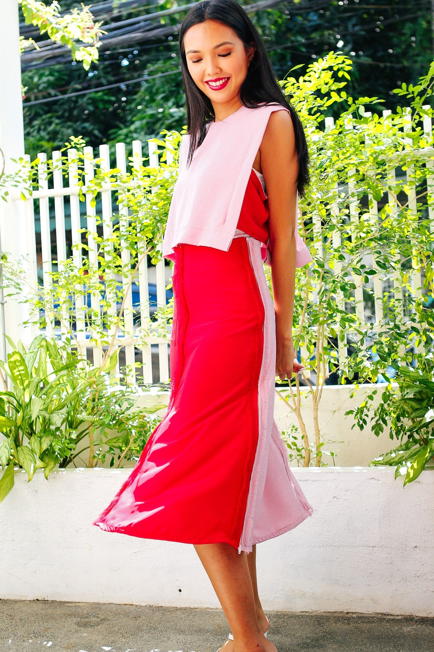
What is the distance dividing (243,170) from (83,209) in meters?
9.19

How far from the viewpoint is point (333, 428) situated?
3615mm

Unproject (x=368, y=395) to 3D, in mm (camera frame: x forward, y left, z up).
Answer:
(3094, -623, -287)

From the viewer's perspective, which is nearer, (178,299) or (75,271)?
(178,299)

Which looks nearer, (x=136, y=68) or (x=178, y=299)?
(x=178, y=299)

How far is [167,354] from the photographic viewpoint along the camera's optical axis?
14.0ft

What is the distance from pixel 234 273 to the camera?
2.08 meters

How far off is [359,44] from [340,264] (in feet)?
27.1

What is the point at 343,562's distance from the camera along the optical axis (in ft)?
9.36

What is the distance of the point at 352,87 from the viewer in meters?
10.3

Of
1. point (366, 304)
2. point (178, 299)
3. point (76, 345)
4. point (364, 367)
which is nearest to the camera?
point (178, 299)

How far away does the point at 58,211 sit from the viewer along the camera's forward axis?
379 centimetres

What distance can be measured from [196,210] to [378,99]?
1.64 metres

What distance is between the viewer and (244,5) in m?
10.5

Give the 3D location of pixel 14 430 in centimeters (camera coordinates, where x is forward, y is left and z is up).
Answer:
(327, 89, -46)

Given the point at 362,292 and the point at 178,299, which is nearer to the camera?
the point at 178,299

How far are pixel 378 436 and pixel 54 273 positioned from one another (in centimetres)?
169

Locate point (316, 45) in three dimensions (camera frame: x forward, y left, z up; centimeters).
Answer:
(1072, -142, 402)

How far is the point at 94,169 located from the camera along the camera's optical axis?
3.69 meters

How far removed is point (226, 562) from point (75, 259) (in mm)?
1945

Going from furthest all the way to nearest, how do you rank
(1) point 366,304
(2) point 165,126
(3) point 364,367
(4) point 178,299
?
(2) point 165,126, (1) point 366,304, (3) point 364,367, (4) point 178,299

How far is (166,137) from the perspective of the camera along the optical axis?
3398 millimetres

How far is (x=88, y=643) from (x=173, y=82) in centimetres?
956
